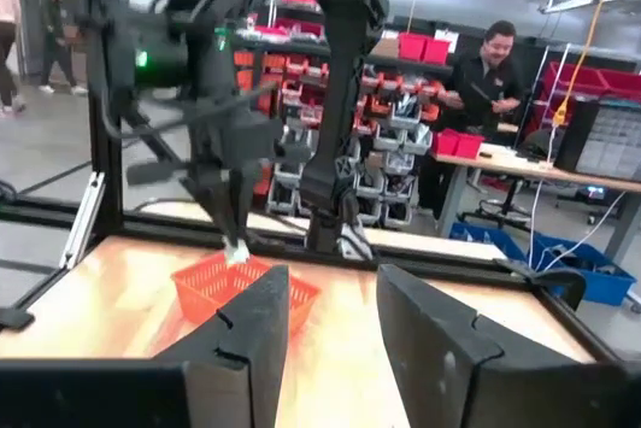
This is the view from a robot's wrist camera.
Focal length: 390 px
Operator: What's the vertical misalignment between the gripper heading and the bin at (222, 289), seen in the wrist cam in cm?
Robot: Down 22.6 centimetres
Operator: Approach-axis distance from fingertips to the bin at (222, 289), please. [cm]
Robot: 36.3 centimetres
Operator: How far do I shift left or right to line up with the bin at (222, 289) in cm?
Robot: Left 10.8 centimetres
